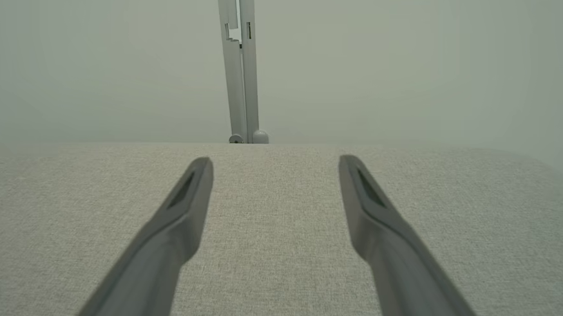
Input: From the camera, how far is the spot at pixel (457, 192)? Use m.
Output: 0.372 m.
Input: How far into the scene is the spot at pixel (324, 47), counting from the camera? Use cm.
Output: Roughly 69.1 cm from the viewpoint.
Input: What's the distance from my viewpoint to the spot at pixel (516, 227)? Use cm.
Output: It's about 32.2 cm away.
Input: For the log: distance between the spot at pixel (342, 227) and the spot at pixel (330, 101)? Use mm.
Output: It comes to 482 mm.
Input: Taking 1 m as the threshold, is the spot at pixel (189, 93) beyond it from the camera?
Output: No.
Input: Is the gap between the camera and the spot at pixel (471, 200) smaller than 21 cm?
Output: No.
